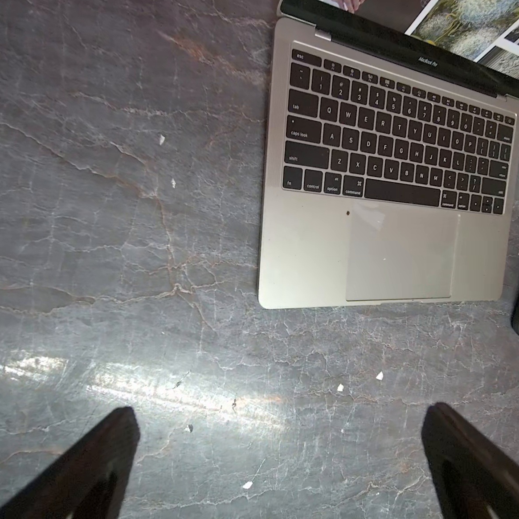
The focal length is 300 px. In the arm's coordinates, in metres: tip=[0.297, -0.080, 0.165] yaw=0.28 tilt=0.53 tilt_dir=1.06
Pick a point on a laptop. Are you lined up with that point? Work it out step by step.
Laptop: pixel (395, 137)
Going straight down, the gripper lands at: (205, 298)
Offset right in the picture ≈ 0.177 m
Offset up in the picture ≈ 0.128 m
Picture right, in the arm's axes = (cos(yaw), sin(yaw)) = (cos(0.28), sin(0.28)) = (0.961, 0.276)
Picture up, in the arm's axes = (-sin(yaw), cos(yaw)) = (-0.276, 0.961)
Move = offset right × picture right + offset up × picture up = 0.177 × (0.961, 0.276) + 0.128 × (-0.276, 0.961) = (0.135, 0.172) m
Target = tip + move = (0.297, -0.080) + (0.135, 0.172) = (0.432, 0.092) m
Distance to move = √(0.135² + 0.172²) = 0.219 m
Lined up (within 0.02 m)? 0.219 ≥ 0.02, so no
